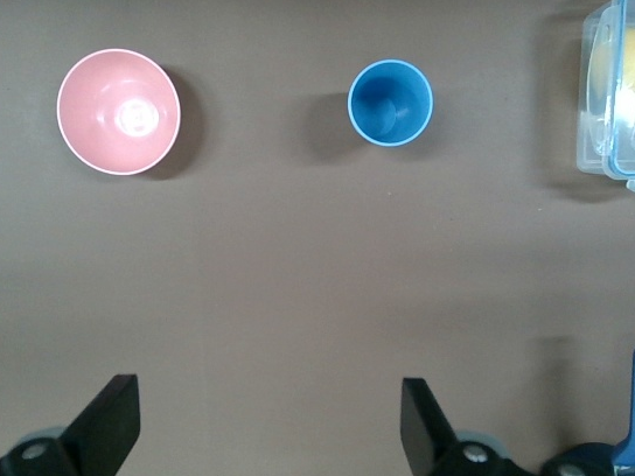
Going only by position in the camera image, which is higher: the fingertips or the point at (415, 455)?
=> The fingertips.
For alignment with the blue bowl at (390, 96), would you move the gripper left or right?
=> right
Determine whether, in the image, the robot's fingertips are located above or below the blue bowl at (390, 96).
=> Below.
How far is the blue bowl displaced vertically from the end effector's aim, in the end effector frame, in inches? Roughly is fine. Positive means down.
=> -6
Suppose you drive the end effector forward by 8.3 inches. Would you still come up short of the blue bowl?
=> Yes.
